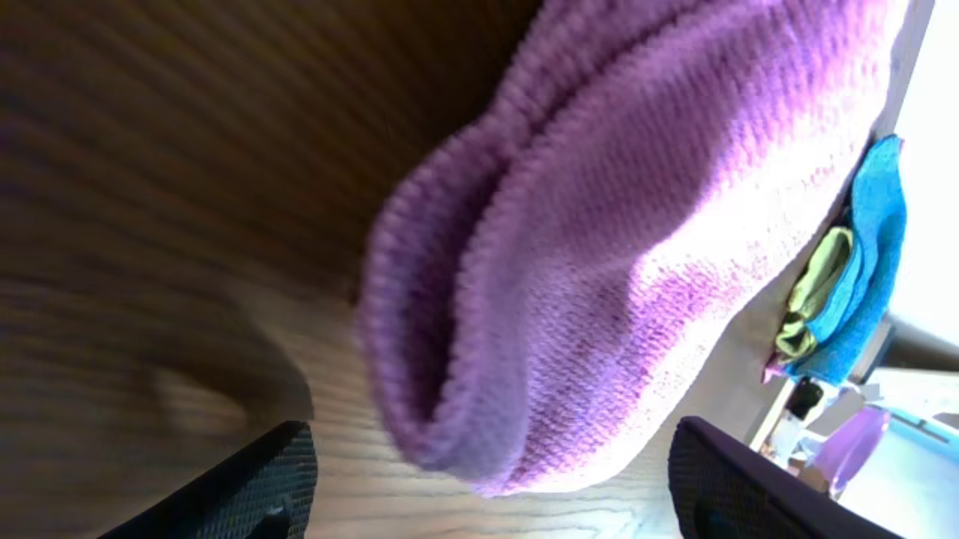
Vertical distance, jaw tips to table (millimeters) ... 30
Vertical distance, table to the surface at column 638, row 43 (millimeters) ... 31
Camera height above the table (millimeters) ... 75
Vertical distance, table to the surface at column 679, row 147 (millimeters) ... 39
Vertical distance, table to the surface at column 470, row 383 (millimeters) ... 40
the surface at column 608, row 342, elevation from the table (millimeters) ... 36
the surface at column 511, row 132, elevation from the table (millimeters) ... 24
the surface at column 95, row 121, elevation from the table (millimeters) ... 0
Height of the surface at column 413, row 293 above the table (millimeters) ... 29
